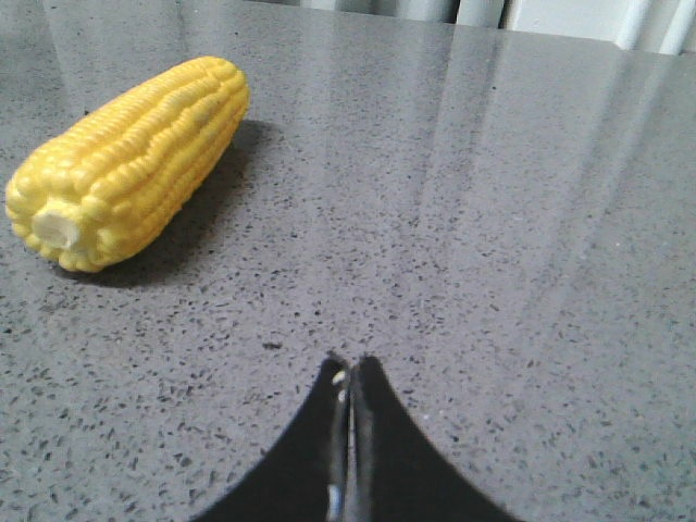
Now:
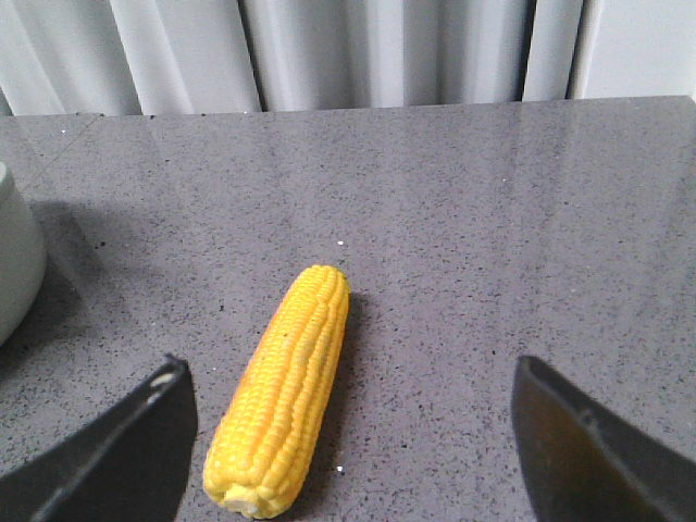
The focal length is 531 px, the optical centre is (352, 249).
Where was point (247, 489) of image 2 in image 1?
[68, 204]
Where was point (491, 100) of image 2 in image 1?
[423, 19]
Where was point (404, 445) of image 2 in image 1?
[294, 235]
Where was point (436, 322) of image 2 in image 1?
[347, 150]
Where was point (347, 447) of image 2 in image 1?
[221, 231]
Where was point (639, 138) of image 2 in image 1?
[567, 59]
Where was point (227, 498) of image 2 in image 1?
[38, 215]
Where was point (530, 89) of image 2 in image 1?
[463, 17]
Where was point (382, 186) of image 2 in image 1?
[302, 54]
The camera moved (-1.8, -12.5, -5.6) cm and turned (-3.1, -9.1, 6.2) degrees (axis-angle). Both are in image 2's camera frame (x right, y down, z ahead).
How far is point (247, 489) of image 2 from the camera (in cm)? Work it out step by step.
Same point in image 1: (68, 204)
Lens distortion: small
Corrected for the turn = (68, 204) rotated by (3.1, 9.1, -6.2) degrees = (163, 204)
Disparity in y = 204 - 489 = -285 px
Pixels from centre = 204 - 249 = -45 px
Depth = (focal length * move down - pixels from centre * move ahead) / disparity = (531 * (-12.5) - (-45) * (-5.6)) / (-285) = (-6637.5 - 252) / (-285) = -6889.5 / (-285) = 24.2 cm
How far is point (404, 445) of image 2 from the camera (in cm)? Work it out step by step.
Same point in image 1: (294, 235)
Lens distortion: small
Corrected for the turn = (294, 235) rotated by (3.1, 9.1, -6.2) degrees = (376, 208)
Disparity in y = 208 - 445 = -237 px
Pixels from centre = 208 - 249 = -41 px
Depth = (focal length * move down - pixels from centre * move ahead) / disparity = (531 * (-12.5) - (-41) * (-5.6)) / (-237) = (-6637.5 - 229.6) / (-237) = -6867.1 / (-237) = 29.0 cm
